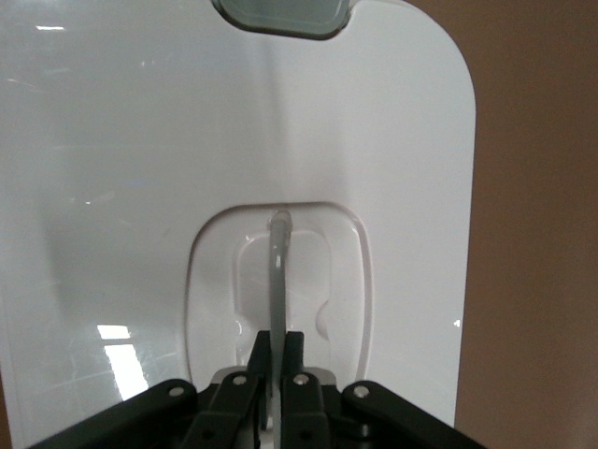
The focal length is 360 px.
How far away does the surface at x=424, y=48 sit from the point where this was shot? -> Approximately 205 mm.
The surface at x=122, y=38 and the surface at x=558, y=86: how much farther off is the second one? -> Approximately 215 mm.
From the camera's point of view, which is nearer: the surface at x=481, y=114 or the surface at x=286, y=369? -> The surface at x=286, y=369.
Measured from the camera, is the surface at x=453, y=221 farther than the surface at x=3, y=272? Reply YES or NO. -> YES.
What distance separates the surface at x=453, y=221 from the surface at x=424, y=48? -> Approximately 106 mm.
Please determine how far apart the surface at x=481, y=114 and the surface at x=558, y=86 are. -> Approximately 89 mm.
